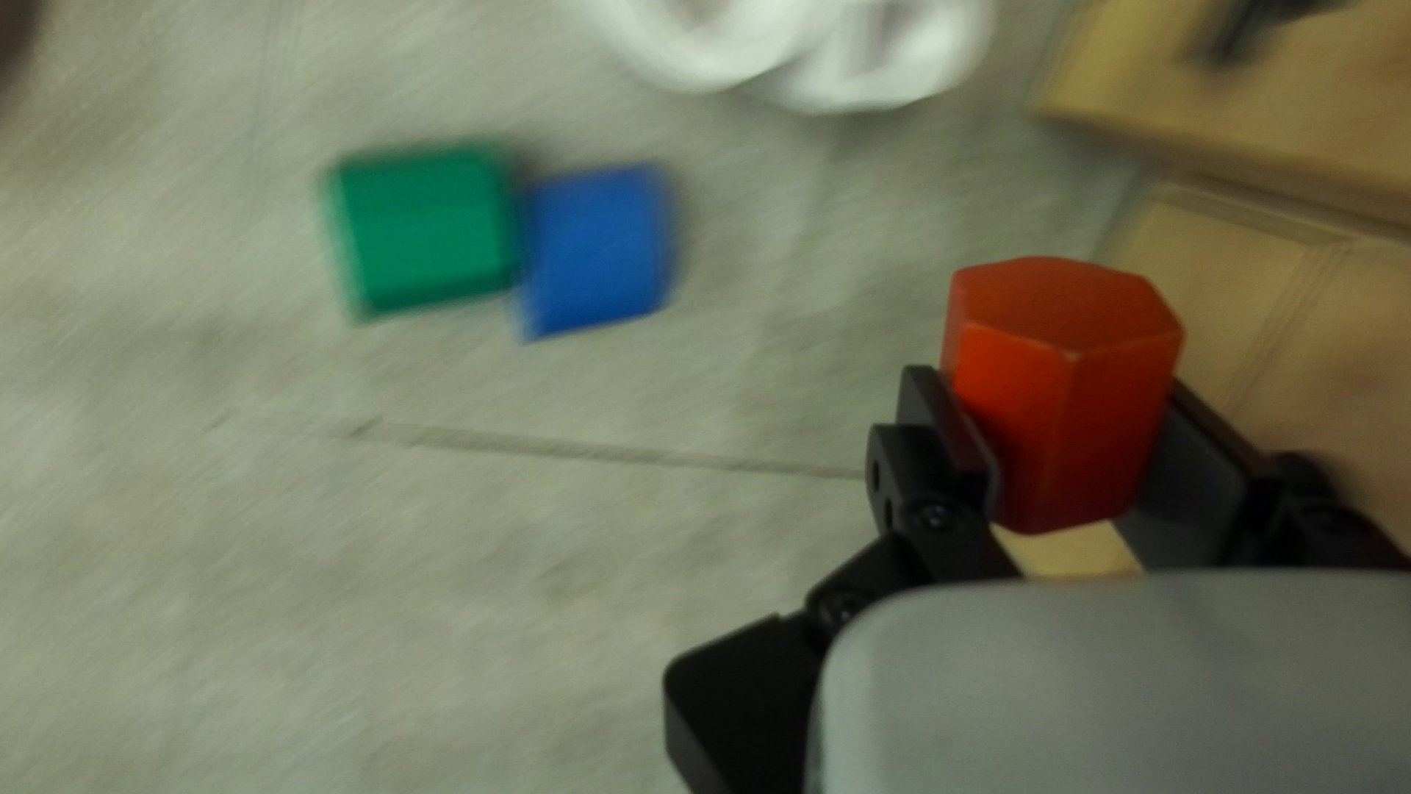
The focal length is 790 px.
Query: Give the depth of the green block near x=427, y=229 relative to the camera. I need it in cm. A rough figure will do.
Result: 19
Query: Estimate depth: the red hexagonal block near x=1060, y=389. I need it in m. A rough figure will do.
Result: 0.13
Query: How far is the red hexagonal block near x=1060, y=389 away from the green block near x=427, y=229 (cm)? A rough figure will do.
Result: 14
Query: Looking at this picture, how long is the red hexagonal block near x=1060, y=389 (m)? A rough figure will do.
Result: 0.05
